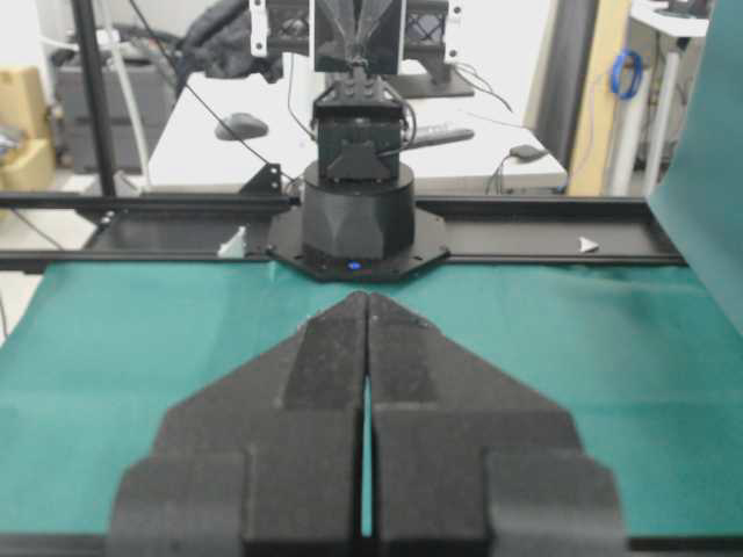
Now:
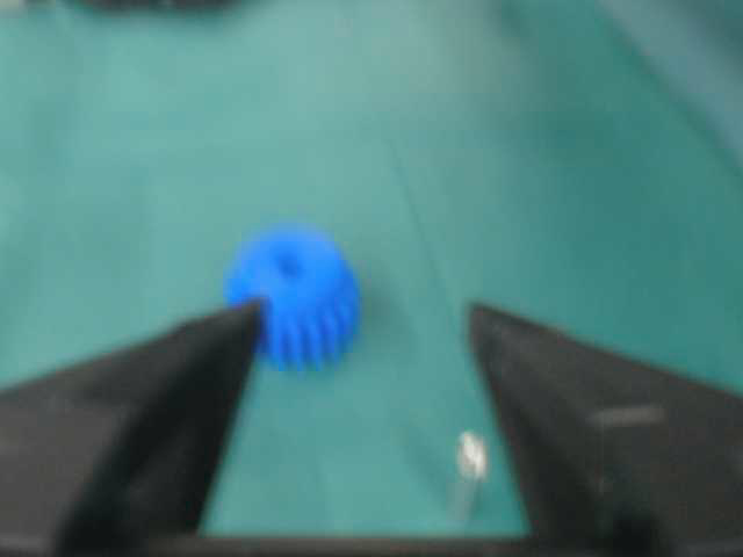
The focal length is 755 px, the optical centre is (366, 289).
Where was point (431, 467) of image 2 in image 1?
out of view
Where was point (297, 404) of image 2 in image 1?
out of view
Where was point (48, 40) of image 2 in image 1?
[266, 300]
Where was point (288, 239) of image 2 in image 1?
hidden
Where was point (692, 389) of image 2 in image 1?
on the gripper
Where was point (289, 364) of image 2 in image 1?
out of view
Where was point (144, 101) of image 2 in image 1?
hidden
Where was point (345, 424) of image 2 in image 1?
out of view
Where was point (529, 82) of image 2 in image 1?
[656, 378]
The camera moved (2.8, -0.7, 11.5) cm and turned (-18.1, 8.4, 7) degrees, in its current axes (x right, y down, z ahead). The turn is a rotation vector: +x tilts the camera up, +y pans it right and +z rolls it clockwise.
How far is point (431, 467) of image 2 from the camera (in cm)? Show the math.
In image 1: out of view, so can't triangulate
Estimated depth ~ 33.3 cm
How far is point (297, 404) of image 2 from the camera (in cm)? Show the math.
In image 1: out of view, so can't triangulate
Estimated depth ~ 35.6 cm
